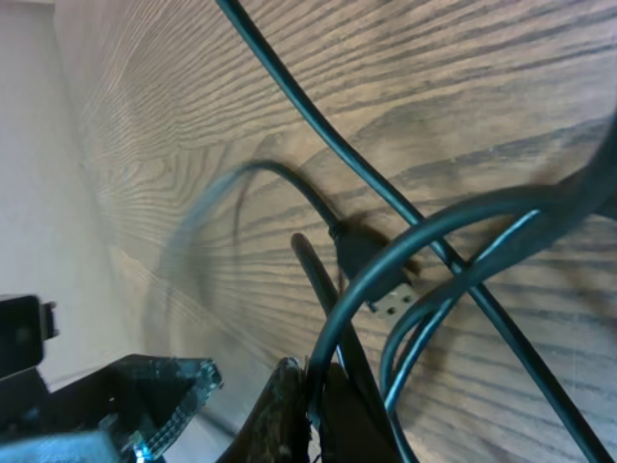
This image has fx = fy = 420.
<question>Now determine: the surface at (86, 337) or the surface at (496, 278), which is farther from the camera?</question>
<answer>It would be the surface at (86, 337).</answer>
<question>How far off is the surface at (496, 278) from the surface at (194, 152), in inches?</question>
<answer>Somewhere around 8.7 inches.</answer>
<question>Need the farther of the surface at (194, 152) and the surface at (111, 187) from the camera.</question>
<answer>The farther one is the surface at (111, 187).</answer>
